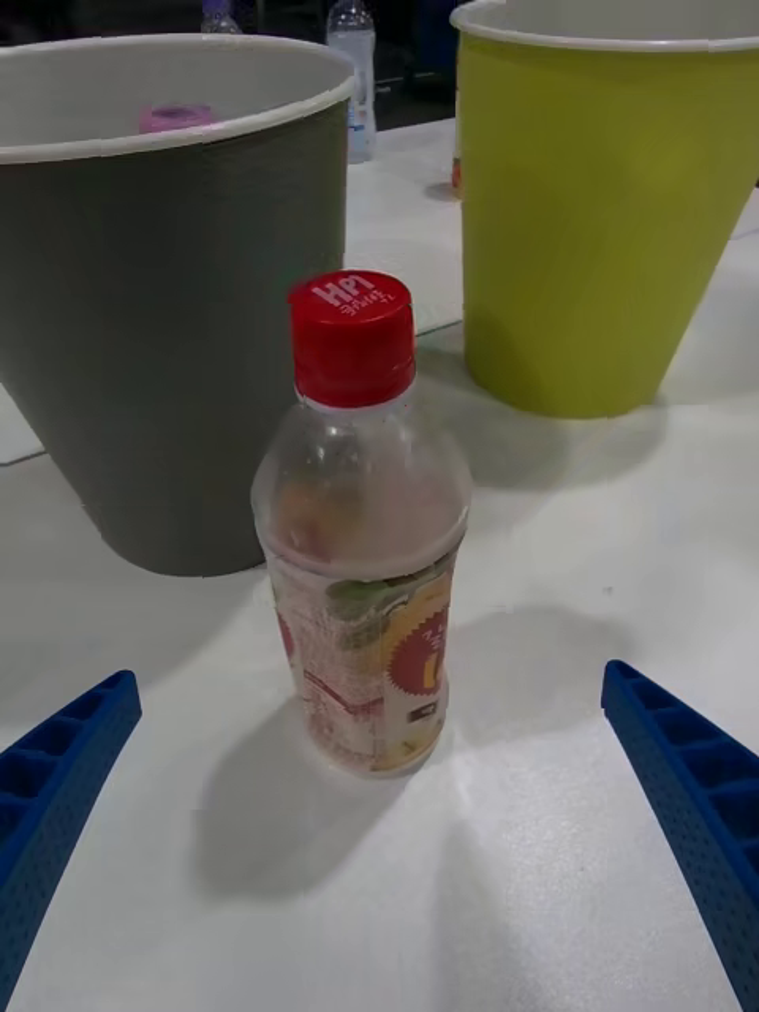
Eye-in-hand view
1. Jaw opening for the plastic bottle, in mm? Reply in plain English.
About 62mm across.
